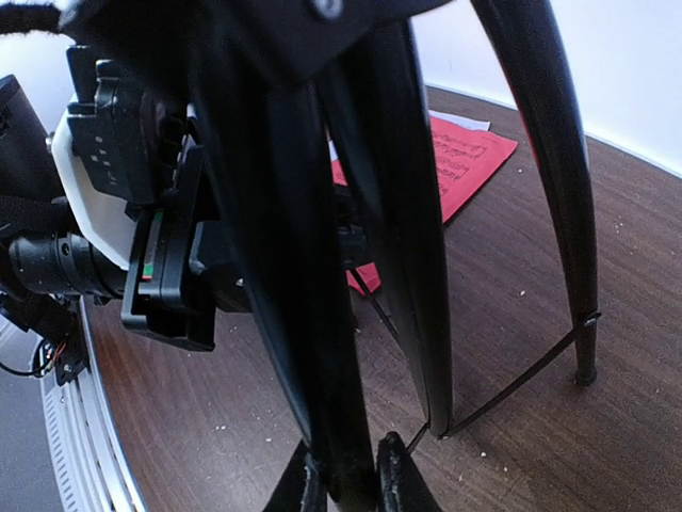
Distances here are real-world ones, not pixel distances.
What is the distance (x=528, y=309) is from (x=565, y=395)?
0.283ft

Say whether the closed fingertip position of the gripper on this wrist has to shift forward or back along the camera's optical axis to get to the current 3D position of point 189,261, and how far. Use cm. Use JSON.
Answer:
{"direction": "forward", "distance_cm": 3.2}

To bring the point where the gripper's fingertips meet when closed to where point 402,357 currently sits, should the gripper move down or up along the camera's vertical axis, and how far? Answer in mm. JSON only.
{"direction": "down", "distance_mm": 37}

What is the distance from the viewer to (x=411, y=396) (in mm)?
281

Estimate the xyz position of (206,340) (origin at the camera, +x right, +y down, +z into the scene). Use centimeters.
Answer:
(-6.4, 3.9, 15.3)

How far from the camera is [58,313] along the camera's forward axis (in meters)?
0.417

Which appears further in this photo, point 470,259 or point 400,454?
point 470,259

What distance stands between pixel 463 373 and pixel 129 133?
28.8 centimetres

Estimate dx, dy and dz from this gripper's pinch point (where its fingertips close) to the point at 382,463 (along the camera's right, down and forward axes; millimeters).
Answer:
(6, -7, -20)

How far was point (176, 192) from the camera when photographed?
0.436ft

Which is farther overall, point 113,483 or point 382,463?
point 113,483

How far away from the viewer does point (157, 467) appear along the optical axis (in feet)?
0.945

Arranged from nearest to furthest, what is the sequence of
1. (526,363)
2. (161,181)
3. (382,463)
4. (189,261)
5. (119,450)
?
1. (382,463)
2. (161,181)
3. (189,261)
4. (526,363)
5. (119,450)

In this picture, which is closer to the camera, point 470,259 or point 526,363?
point 526,363

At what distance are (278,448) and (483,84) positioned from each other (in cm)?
60.1

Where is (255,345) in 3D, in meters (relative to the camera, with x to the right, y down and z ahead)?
(-0.093, 0.093, 0.356)

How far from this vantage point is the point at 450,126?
498mm

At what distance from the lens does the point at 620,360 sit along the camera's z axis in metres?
0.239

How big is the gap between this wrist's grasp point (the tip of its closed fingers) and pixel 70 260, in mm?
153

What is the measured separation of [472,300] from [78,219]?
0.310 m

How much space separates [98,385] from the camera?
1.220 ft

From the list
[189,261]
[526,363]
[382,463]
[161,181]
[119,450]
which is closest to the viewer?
[382,463]

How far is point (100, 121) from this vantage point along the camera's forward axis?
6.4cm

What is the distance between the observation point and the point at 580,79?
39.3 cm

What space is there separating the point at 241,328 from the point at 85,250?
248 millimetres

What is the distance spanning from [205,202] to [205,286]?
0.034 metres

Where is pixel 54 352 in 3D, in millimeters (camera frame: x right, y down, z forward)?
(-447, 151, 415)
